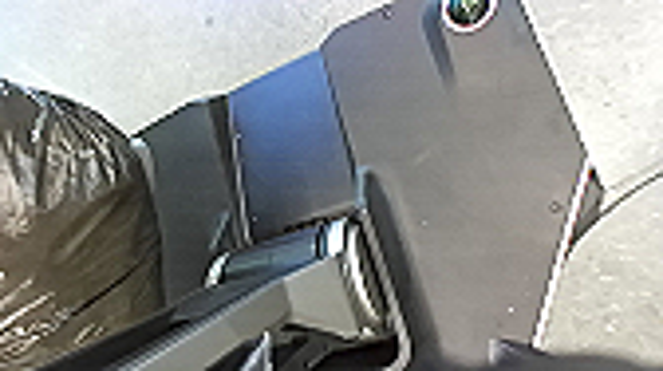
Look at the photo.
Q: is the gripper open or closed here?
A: can't tell from this view
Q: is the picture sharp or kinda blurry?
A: it's pretty blurry and low-res, with the pale floor looking washed out.
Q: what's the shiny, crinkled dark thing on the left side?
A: it looks like a dark plastic trash bag.
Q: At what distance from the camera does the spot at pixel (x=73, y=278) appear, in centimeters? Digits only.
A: 28.4
